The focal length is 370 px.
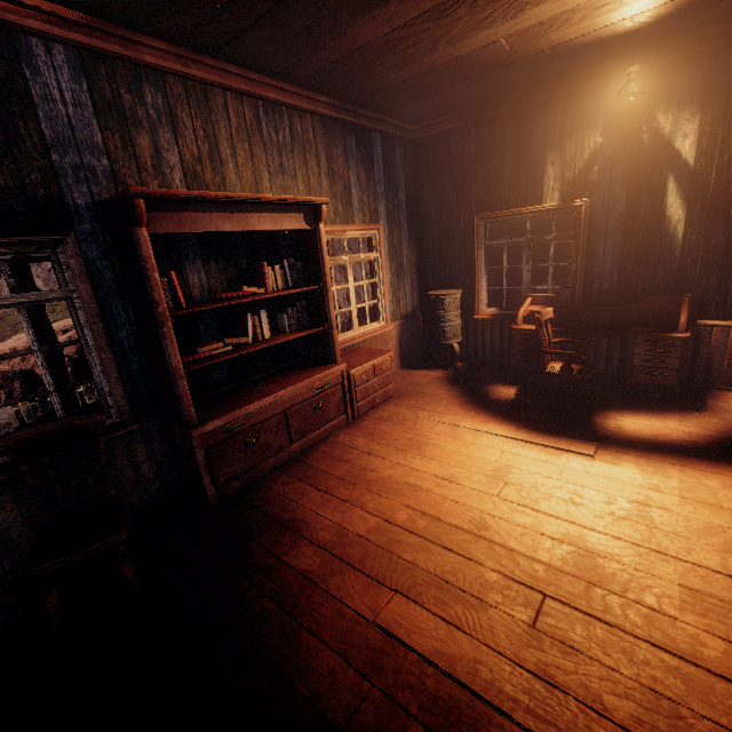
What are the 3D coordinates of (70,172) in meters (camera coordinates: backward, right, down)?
(-2.80, -2.26, -1.48)

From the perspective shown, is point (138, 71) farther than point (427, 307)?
No

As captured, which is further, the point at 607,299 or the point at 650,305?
the point at 607,299

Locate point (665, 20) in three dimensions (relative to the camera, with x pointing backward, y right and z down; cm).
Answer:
(-357, 292, -337)

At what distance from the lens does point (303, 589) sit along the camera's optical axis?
2.44m

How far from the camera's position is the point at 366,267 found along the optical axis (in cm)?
1420

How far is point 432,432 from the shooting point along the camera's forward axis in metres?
4.29

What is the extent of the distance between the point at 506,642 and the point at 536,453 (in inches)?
79.9

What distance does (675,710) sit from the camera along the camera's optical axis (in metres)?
1.65

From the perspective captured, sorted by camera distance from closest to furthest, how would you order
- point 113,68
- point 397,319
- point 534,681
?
point 534,681 → point 113,68 → point 397,319

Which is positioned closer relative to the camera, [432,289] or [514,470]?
[514,470]

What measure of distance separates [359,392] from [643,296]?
156 inches

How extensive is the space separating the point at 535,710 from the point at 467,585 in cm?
70

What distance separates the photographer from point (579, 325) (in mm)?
4953

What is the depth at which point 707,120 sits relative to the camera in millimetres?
4043

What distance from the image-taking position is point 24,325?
2717 mm

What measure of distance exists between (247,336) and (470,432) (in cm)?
270

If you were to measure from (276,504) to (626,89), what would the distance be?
6.10 m

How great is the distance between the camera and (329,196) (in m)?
4.89

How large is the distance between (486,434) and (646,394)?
225 cm

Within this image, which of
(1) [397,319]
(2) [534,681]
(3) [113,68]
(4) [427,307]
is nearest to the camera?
(2) [534,681]

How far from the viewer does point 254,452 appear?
367 cm

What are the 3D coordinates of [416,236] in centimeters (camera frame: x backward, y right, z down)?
(-662, 92, -235)
